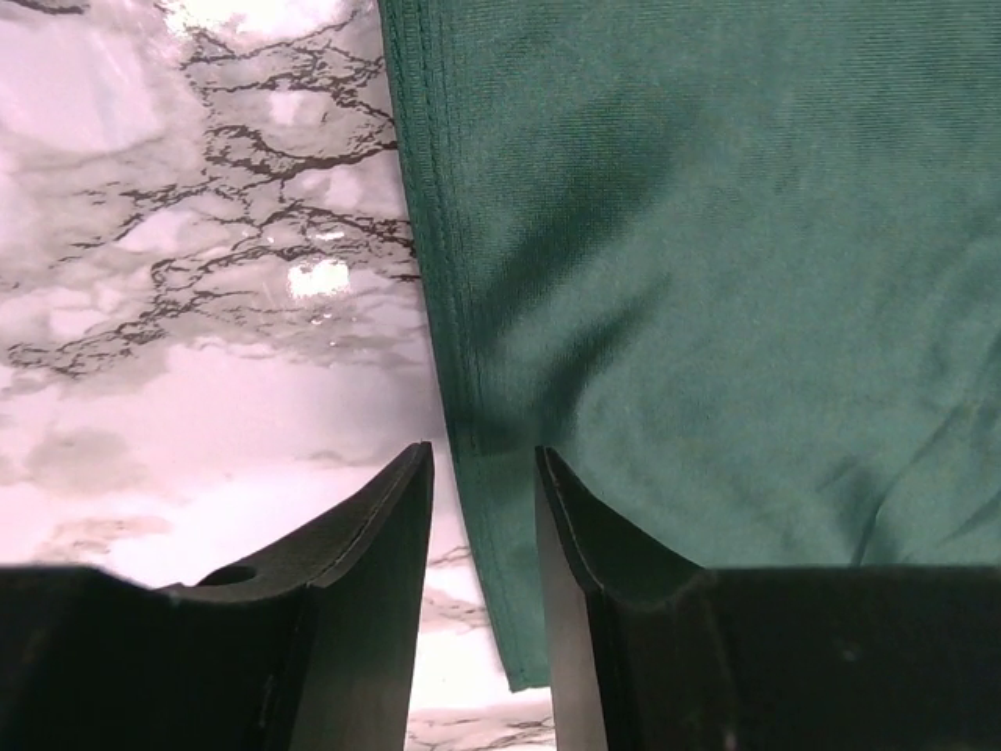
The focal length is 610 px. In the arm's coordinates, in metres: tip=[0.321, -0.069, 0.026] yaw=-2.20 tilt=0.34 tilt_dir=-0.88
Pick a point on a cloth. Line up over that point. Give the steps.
Cloth: pixel (707, 230)
Going straight down, the gripper lands at: (476, 433)
Offset right in the image ≈ 0.053 m
Offset up in the image ≈ 0.052 m
Image right, in the arm's axes = (cos(yaw), sin(yaw)) = (cos(-2.20), sin(-2.20)) = (-0.589, -0.808)
Image up, in the arm's axes = (-sin(yaw), cos(yaw)) = (0.808, -0.589)
Move = offset right × image right + offset up × image up = 0.053 × (-0.589, -0.808) + 0.052 × (0.808, -0.589) = (0.011, -0.073) m
Target = tip + move = (0.321, -0.069) + (0.011, -0.073) = (0.332, -0.142) m
Length of the move = √(0.011² + (-0.073)²) = 0.074 m
Lined up before the move (within 0.02 m)? 0.074 ≥ 0.02, so no
